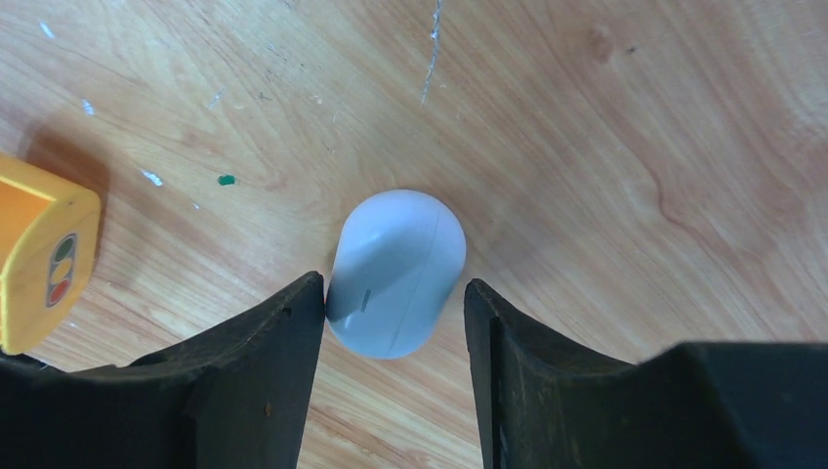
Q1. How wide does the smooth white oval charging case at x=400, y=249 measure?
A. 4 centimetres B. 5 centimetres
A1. A

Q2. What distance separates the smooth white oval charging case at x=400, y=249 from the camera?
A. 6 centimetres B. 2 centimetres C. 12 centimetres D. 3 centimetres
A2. C

